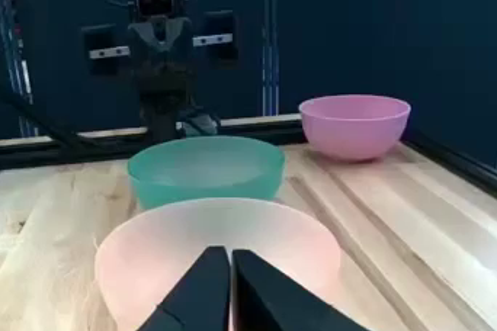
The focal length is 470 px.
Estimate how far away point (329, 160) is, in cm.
67.7
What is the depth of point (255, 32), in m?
1.572
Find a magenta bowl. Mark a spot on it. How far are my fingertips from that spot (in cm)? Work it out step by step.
Where the fingertips would meet: pixel (230, 273), depth ≈ 10.9 cm
Magenta bowl: pixel (352, 124), depth ≈ 62.4 cm
Forward = object depth - fingertip depth = 62.4 - 10.9 = 51.5 cm
Right of the fingertips ≈ 21.2 cm
Down from the fingertips ≈ -11.0 cm
Straight-line distance = √(forward² + right² + down²) = √(51.5² + 21.2² + (-11.0)²) = 56.8 cm
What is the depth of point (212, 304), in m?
0.075
